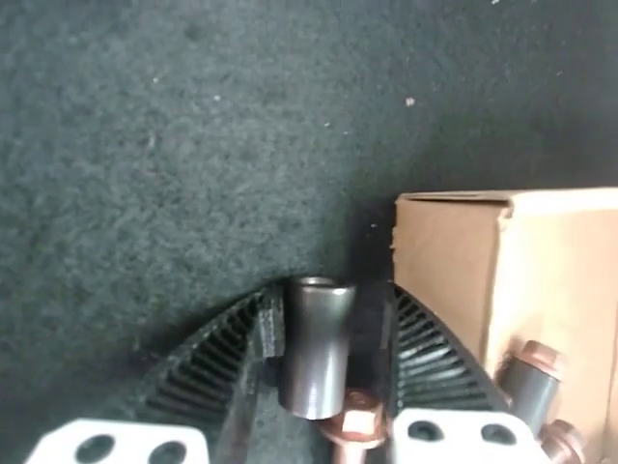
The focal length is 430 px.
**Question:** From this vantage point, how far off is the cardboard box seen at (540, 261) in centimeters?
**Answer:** approximately 18.7 cm

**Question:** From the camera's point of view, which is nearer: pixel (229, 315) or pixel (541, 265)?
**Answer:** pixel (229, 315)

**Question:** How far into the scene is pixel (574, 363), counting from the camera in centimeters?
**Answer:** approximately 21.2 cm

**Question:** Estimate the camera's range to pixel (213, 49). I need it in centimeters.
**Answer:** approximately 11.3 cm

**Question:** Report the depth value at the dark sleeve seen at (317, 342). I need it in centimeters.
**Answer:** approximately 12.0 cm

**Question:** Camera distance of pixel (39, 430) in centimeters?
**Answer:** approximately 10.6 cm

